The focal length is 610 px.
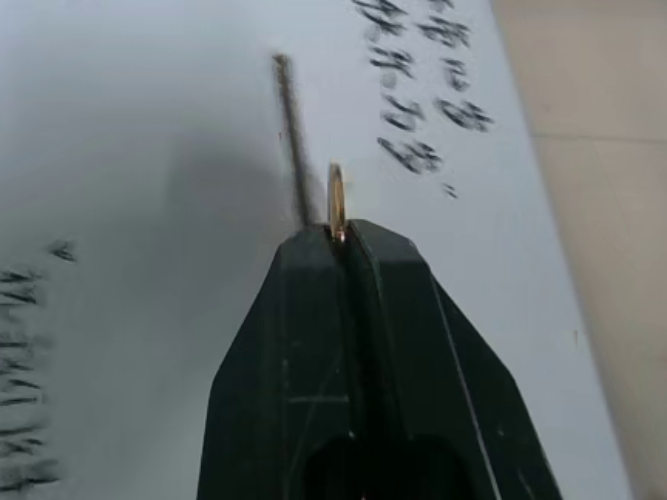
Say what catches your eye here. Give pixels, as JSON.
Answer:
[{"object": "small gold coin", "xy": [337, 190]}]

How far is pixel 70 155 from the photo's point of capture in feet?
0.386

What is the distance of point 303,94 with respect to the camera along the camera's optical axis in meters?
0.144

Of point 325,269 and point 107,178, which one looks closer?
point 325,269

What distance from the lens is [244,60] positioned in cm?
14.0

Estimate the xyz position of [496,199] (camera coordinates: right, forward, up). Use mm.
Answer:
(41, 158, 13)

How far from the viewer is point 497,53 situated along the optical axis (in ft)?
0.570

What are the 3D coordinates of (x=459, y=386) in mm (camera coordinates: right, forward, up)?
(13, 66, -14)

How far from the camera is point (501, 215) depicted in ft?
0.514

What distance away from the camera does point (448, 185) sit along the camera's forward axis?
15.3 cm

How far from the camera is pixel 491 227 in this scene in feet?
0.506

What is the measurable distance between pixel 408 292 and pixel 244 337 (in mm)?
20

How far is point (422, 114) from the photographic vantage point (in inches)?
6.19

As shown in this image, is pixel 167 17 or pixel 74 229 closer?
pixel 74 229

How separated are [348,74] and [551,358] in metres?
0.082

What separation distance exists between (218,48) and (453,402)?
10.4 cm

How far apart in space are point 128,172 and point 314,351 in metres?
0.071

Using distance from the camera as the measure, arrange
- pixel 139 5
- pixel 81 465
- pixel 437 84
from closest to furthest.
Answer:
pixel 81 465
pixel 139 5
pixel 437 84
